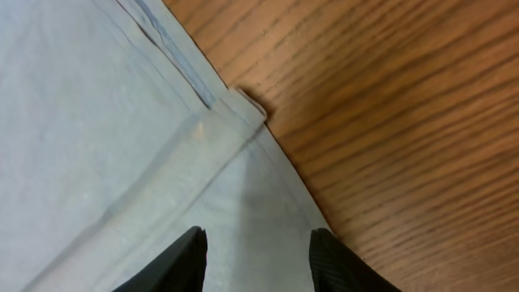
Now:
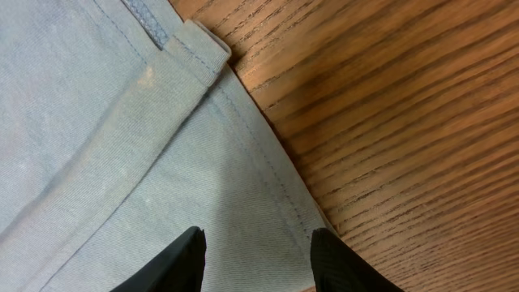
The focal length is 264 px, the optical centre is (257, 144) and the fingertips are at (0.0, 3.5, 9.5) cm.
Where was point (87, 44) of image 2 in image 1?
[148, 101]
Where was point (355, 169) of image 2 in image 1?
[365, 202]
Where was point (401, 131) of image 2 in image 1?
[401, 173]
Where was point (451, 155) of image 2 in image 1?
[444, 192]
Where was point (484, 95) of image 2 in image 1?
[468, 144]
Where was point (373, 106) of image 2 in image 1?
[377, 153]
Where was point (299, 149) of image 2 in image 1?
[317, 185]
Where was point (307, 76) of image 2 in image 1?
[324, 128]
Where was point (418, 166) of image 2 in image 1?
[417, 201]
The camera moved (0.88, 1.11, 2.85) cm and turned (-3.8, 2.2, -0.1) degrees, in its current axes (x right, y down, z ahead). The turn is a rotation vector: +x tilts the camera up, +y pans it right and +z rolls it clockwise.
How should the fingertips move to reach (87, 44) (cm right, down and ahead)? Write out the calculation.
Same point in image 1: (148, 101)
Lens distortion: small
With the camera's turn undone = (148, 101) rotated by (3.8, -2.2, 0.1) degrees = (134, 82)
Shift in x = 134 - 87 = 47 px
Pixels from centre = 134 - 257 = -123 px
Depth = (focal length * move right - pixels from centre * move ahead) / shift = (264 * 0.88 - (-123) * 2.85) / 47 = (232.32 - (-350.55)) / 47 = 582.87 / 47 = 12.4 cm
Right of the camera ≈ -8.1 cm
Down from the camera ≈ -4.8 cm
Offset = (right, down, depth) - fingertips = (-8.1, -4.8, 12.4) - (0.0, 3.5, 9.5) = (-8.1, -8.3, 2.9) cm
Would the fingertips close on that exact spot? no
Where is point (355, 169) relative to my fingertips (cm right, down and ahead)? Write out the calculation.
Same point in image 1: (365, 202)
Lens distortion: small, but there's too little parallax to triangulate reliably
Estimated depth ≈ 11.9 cm
Right of the camera = (x - centre x) * depth / focal length = (355 - 257) * 11.9 / 264 = 4.4 cm
Down from the camera = (y - centre y) * depth / focal length = (169 - 144) * 11.9 / 264 = 1.1 cm
Offset = (right, down, depth) - fingertips = (4.4, 1.1, 11.9) - (0.0, 3.5, 9.5) = (4.4, -2.4, 2.4) cm
Would the fingertips close on that exact spot? no
